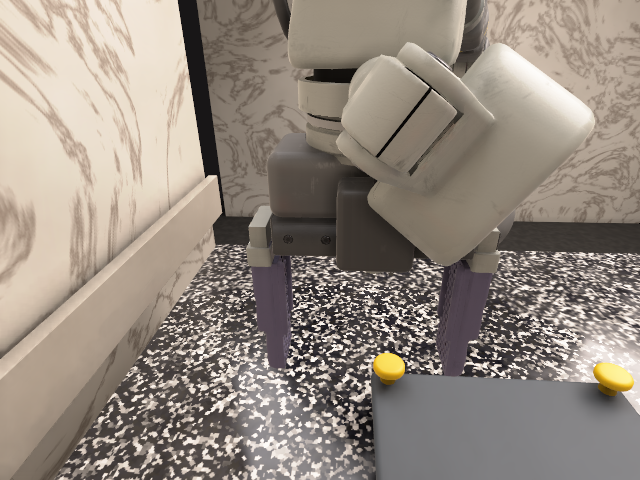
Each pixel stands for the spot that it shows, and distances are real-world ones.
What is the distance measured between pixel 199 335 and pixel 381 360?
0.230 m

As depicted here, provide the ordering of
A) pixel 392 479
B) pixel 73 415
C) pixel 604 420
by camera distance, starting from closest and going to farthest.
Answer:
pixel 392 479 < pixel 604 420 < pixel 73 415

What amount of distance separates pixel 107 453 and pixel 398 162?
0.366 meters

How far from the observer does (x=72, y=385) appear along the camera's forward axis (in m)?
0.455

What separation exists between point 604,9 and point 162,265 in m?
2.789

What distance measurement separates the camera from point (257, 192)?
2.849 metres

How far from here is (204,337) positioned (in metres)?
0.452

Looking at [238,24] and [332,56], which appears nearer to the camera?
[332,56]

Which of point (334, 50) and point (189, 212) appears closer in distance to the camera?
point (334, 50)

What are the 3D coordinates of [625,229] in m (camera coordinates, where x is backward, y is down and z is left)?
(-2.646, -0.073, -2.123)

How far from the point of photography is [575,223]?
2.747 metres

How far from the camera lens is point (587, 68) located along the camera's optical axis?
2319 mm

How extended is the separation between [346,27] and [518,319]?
0.445 metres

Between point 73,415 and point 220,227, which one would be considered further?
point 220,227

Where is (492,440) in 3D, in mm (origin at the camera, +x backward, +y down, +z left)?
(-294, 155, -133)

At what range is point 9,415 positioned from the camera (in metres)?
0.371

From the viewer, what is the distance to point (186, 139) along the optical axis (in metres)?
0.828

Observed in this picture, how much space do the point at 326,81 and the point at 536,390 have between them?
328mm

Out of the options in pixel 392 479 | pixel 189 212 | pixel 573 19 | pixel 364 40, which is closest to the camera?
pixel 364 40

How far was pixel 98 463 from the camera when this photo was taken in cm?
31.5

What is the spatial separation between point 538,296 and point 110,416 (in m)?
0.524

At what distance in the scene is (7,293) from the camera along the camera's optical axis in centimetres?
40.1

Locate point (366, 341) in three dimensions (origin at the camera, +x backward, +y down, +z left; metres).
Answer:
(-0.441, 0.118, -0.054)
